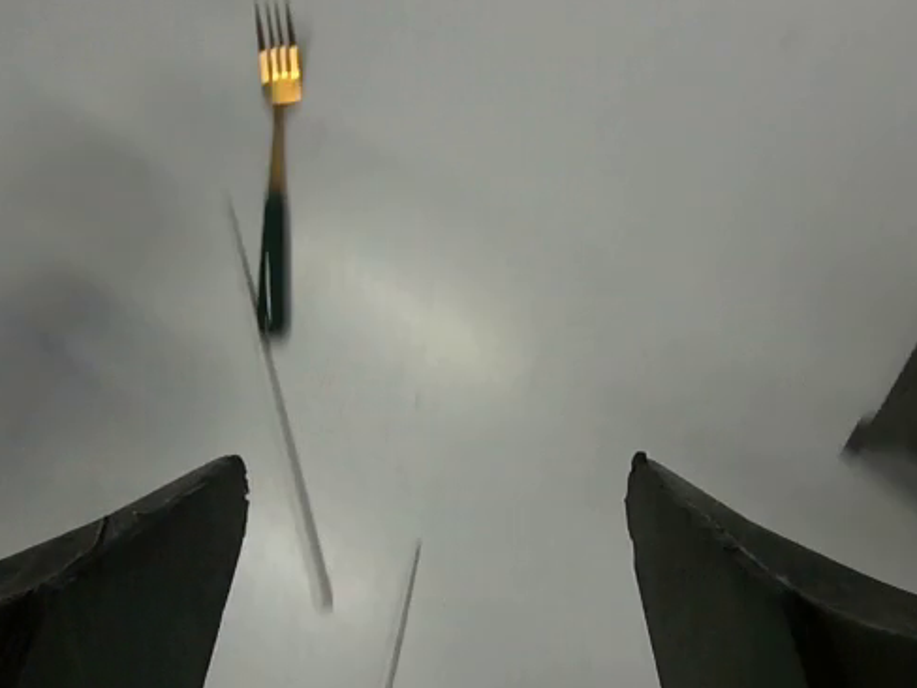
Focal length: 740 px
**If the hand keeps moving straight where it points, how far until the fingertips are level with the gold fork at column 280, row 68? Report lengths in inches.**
About 13.2 inches.

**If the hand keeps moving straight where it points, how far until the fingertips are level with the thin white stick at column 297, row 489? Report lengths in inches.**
About 5.1 inches.

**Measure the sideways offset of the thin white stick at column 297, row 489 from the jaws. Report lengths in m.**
Left by 0.083 metres.

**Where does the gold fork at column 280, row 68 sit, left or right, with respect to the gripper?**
Left.

